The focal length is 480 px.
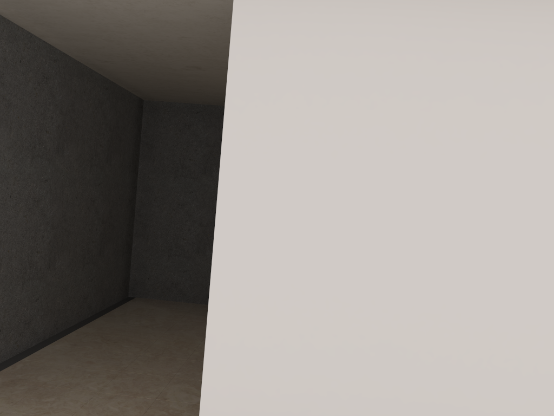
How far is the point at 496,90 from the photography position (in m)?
2.07

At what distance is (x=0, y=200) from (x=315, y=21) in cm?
264

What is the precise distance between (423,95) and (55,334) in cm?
388

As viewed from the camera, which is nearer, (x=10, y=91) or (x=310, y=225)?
(x=310, y=225)

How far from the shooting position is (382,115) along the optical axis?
6.92 feet

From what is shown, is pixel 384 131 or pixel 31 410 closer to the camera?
pixel 384 131

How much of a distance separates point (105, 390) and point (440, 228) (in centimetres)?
252

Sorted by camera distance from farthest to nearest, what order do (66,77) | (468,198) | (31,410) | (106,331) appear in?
(106,331)
(66,77)
(31,410)
(468,198)

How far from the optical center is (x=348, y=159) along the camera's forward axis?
213 centimetres

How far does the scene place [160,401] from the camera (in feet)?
10.5

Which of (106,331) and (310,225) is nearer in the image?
(310,225)

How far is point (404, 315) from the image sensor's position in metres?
2.12

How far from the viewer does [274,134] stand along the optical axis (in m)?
2.15

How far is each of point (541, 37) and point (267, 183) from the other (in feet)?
4.37

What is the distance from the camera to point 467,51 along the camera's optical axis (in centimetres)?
208

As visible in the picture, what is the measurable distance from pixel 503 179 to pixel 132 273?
16.4 ft

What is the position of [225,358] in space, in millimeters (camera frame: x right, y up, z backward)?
(-232, -682, -2181)

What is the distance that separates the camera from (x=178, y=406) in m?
3.14

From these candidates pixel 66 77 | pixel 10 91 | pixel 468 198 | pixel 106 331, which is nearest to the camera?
pixel 468 198

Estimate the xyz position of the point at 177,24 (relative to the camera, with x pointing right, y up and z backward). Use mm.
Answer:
(-657, 1211, -3173)

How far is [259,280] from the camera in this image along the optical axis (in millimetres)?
2163

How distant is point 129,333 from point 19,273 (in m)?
1.23

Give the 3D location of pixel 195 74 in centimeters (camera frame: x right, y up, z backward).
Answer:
(-76, 125, -449)
